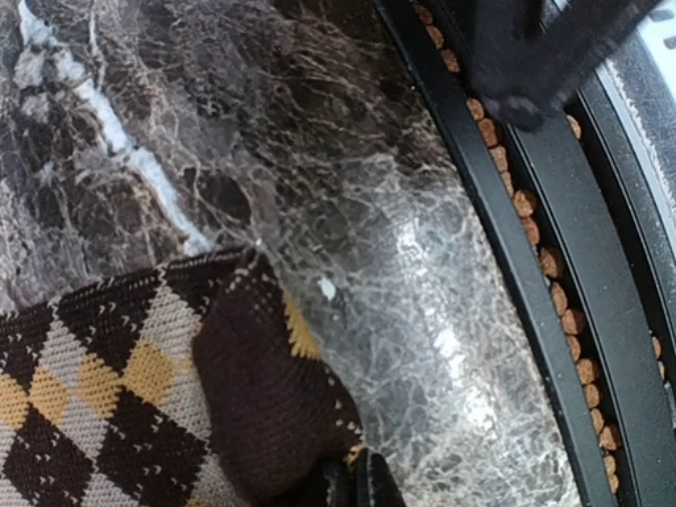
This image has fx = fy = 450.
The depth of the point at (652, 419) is 110 millimetres.
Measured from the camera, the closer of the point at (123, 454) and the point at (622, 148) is the point at (123, 454).
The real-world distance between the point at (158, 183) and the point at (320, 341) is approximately 54 millimetres.
